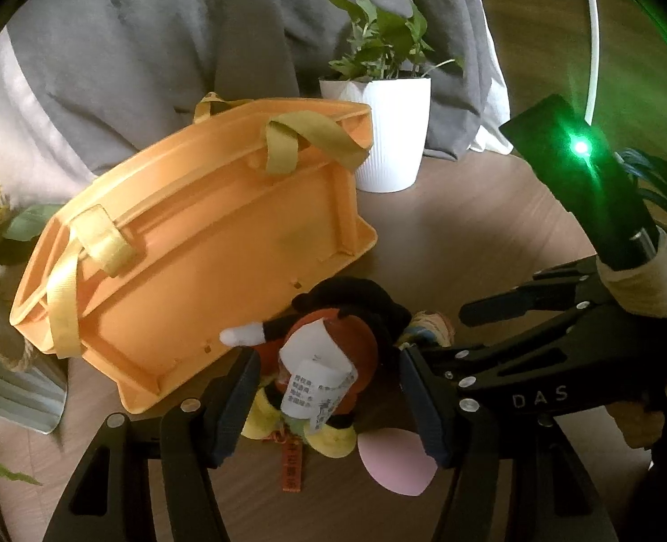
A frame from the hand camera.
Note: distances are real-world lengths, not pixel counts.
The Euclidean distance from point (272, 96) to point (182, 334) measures 30 centimetres.
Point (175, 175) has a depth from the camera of 25 centimetres.
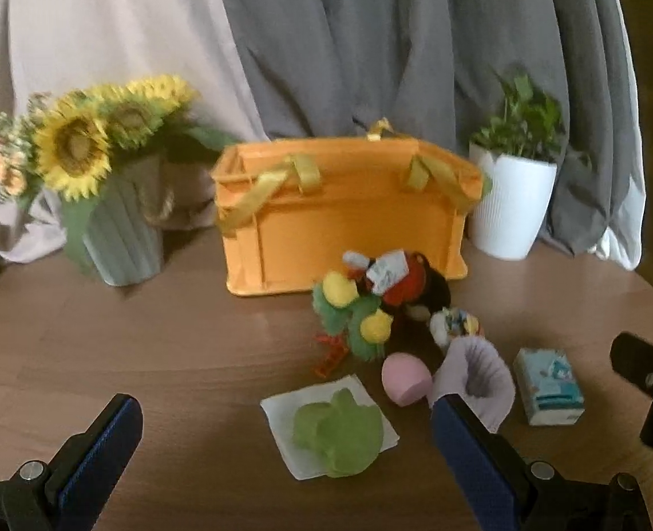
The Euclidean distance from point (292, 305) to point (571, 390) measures 29 centimetres.
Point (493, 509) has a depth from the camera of 6 centimetres.
